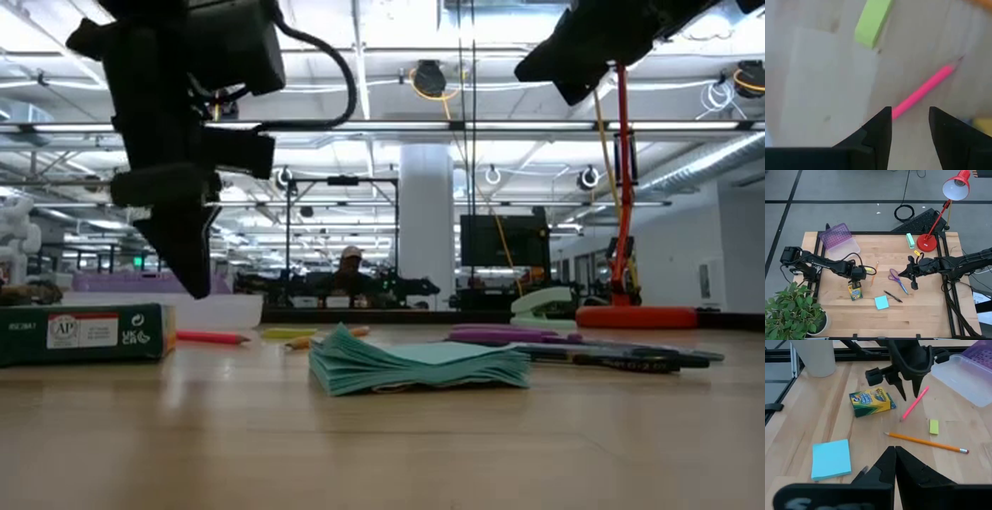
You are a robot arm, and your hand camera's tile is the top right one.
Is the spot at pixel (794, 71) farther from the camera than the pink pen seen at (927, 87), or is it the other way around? spot at pixel (794, 71)
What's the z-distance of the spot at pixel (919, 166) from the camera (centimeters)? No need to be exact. 14
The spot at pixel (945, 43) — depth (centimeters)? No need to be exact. 13
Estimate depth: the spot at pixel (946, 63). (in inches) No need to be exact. 5
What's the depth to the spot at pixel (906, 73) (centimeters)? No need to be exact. 14
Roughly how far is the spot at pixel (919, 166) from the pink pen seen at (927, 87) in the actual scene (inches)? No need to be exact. 3
